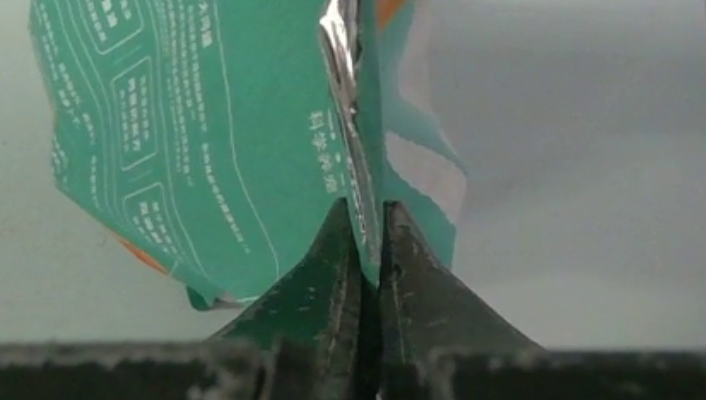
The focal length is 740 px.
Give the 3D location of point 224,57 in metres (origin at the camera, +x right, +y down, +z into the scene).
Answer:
(-0.030, -0.033, 0.169)

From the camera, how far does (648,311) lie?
1.772 feet

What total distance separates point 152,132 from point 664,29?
0.49 meters

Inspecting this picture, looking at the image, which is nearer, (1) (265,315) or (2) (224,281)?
(1) (265,315)

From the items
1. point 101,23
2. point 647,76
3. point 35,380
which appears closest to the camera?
point 35,380

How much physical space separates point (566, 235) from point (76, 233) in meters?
0.33

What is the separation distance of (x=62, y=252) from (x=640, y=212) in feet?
1.31

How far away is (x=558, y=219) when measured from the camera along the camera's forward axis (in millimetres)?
524

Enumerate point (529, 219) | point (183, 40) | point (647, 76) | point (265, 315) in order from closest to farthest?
point (265, 315)
point (183, 40)
point (529, 219)
point (647, 76)

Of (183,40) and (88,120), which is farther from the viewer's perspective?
(88,120)

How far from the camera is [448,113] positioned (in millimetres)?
506

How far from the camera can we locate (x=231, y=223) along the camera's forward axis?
0.585 feet

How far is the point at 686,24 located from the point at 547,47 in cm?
13.4

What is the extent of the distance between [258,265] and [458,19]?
382 mm

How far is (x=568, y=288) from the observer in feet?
1.71

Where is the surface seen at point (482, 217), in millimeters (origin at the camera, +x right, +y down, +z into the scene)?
(89, 11, 507)

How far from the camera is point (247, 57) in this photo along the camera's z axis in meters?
0.16

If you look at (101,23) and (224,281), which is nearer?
(224,281)

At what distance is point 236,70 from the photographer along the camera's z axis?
0.17 m

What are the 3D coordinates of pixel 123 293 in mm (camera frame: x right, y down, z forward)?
(-132, 53, 437)

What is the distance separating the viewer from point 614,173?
0.54 metres

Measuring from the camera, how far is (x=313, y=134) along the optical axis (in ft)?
0.50

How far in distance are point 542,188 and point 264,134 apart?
0.39m
